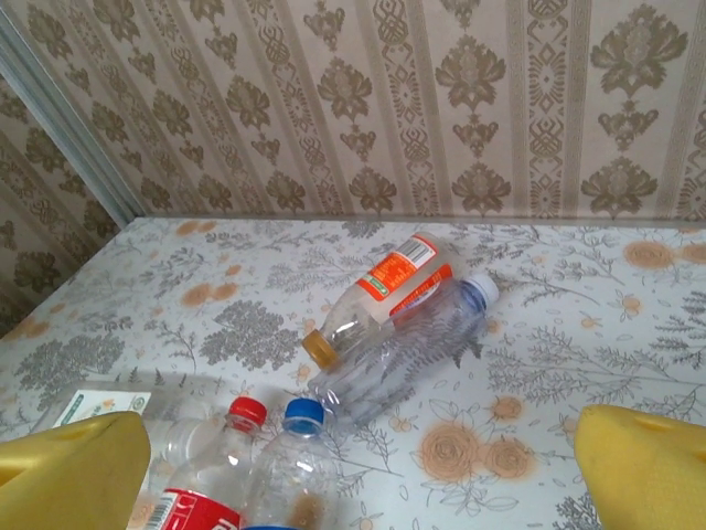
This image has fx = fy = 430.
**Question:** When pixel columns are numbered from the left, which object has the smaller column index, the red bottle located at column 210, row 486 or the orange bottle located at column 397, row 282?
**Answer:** the red bottle

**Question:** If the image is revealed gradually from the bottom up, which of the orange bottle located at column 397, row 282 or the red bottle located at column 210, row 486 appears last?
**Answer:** the orange bottle

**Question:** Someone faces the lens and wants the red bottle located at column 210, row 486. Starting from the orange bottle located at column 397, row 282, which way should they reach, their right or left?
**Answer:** right

